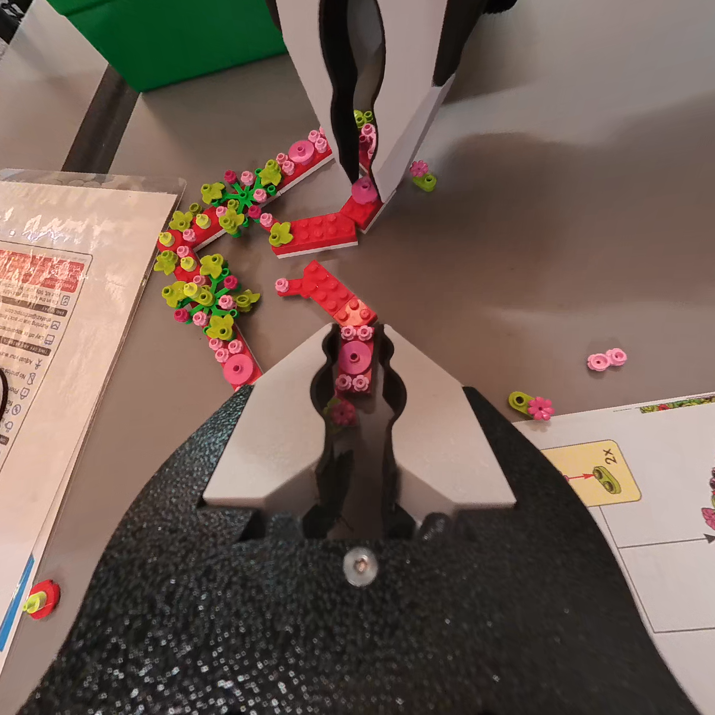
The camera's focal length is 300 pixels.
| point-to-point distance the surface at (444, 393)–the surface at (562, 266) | 10 cm |
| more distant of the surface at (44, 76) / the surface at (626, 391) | the surface at (44, 76) |
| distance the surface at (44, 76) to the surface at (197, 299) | 31 cm |
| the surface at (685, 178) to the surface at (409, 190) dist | 13 cm |
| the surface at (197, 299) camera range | 16 cm |
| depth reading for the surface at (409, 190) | 17 cm |
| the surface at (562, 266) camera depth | 14 cm |
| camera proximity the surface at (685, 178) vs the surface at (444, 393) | the surface at (444, 393) |
